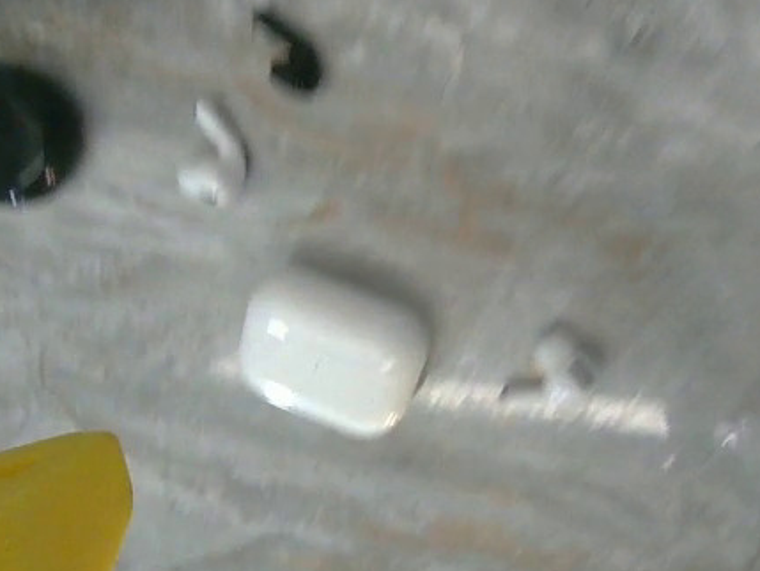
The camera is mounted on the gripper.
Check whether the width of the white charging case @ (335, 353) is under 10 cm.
Yes
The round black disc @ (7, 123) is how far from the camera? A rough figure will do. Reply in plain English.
23 cm, roughly.
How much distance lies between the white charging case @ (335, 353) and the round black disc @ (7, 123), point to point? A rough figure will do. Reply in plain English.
Around 13 cm, point to point.
